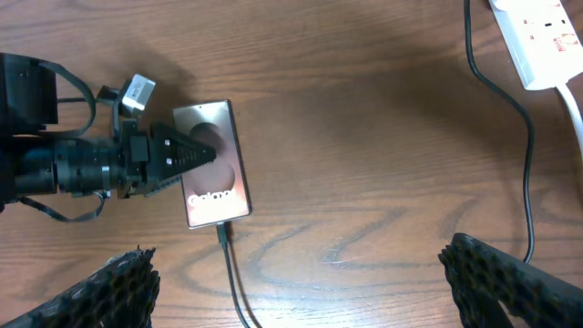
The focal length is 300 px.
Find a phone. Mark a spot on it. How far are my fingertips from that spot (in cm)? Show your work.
Where the fingertips would meet: at (288, 271), depth ≈ 9.5 cm
Phone: at (217, 201), depth ≈ 38.0 cm
Ahead = object depth − fingertip depth = 38.0 − 9.5 = 28.5 cm
Right of the fingertips ≈ -9.2 cm
Down from the fingertips ≈ 1.6 cm
Straight-line distance = √(ahead² + right² + down²) = √(28.5² + (-9.2)² + 1.6²) = 30.0 cm
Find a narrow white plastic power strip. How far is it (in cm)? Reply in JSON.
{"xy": [539, 33], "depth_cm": 35.0}
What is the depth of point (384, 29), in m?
0.409
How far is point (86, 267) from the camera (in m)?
0.391
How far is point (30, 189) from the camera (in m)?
0.262
